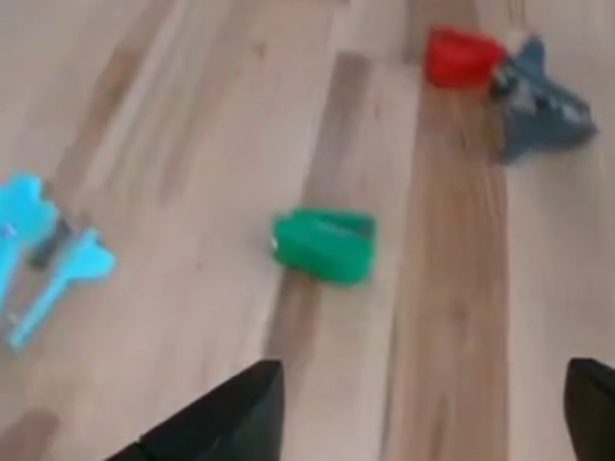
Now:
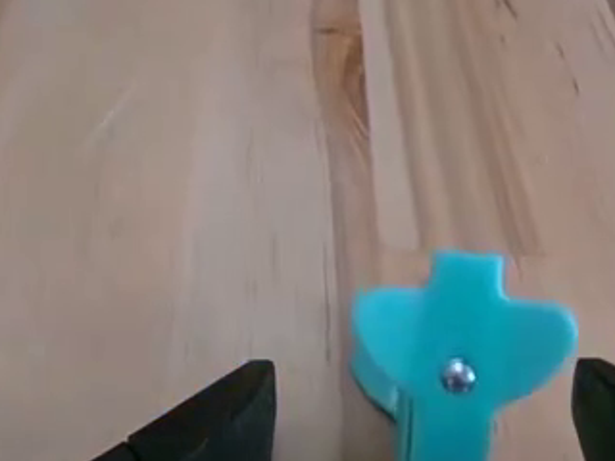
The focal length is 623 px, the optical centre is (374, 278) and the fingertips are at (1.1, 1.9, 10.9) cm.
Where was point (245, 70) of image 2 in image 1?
[56, 75]
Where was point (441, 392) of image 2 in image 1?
out of view
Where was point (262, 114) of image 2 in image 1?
[51, 103]
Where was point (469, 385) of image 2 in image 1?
[10, 235]
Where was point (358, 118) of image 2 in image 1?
[110, 112]
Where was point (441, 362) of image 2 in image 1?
[2, 223]
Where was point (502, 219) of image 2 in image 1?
[163, 182]
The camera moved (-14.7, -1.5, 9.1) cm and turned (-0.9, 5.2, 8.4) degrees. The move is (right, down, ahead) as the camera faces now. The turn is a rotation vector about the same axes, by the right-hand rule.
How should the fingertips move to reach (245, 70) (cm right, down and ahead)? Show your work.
Same point in image 1: (56, 75)
Lens distortion: small
Without the rotation = (56, 75) rotated by (0.9, -5.2, -8.4) degrees = (-50, 109)
Disparity in x = -50 - 245 = -295 px
Pixels from centre = -50 - 374 = -424 px
Depth = (focal length × move right - pixels from centre × move ahead) / disparity = (623 × (-14.7) - (-424) × 9.1) / (-295) = (-9158.1 - (-3858.4)) / (-295) = -5299.7 / (-295) = 18.0 cm
Right of the camera = (x - centre x) × depth / focal length = (245 - 374) × 18.0 / 623 = -3.7 cm
Down from the camera = (y - centre y) × depth / focal length = (70 - 278) × 18.0 / 623 = -6.0 cm
From the fingertips = (right, down, depth) - fingertips = (-3.7, -6.0, 18.0) - (1.1, 1.9, 10.9) = (-4.8, -7.9, 7.1) cm
Would closing now pinch that exact spot? no
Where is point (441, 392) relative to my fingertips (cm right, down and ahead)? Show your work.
Same point in image 1: out of view, so can't triangulate
Depth by eye ≈ 9.1 cm
Right of the camera = (x - centre x) × depth / focal length = (441 - 374) × 9.1 / 623 = 1.0 cm
Down from the camera = (y - centre y) × depth / focal length = (392 - 278) × 9.1 / 623 = 1.7 cm
From the fingertips = (right, down, depth) - fingertips = (1.0, 1.7, 9.1) - (1.1, 1.9, 10.9) = (-0.1, -0.2, -1.8) cm
Would closing now pinch that exact spot? yes
